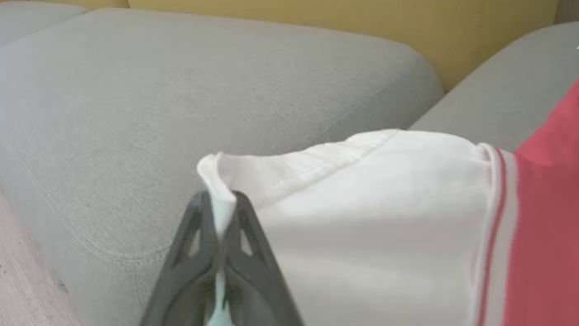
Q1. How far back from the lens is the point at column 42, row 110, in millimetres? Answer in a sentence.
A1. Along the camera's viewing axis, the point at column 42, row 110 is 604 millimetres out.

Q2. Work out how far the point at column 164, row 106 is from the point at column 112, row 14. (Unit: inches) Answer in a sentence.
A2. From the point at column 164, row 106 to the point at column 112, row 14 it is 28.7 inches.

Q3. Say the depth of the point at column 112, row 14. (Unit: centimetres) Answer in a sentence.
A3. The point at column 112, row 14 sits 107.8 centimetres from the camera.

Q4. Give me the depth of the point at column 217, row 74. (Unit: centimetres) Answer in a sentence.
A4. The range from the camera to the point at column 217, row 74 is 57.8 centimetres.

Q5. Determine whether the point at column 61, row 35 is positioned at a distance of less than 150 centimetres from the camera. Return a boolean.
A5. True

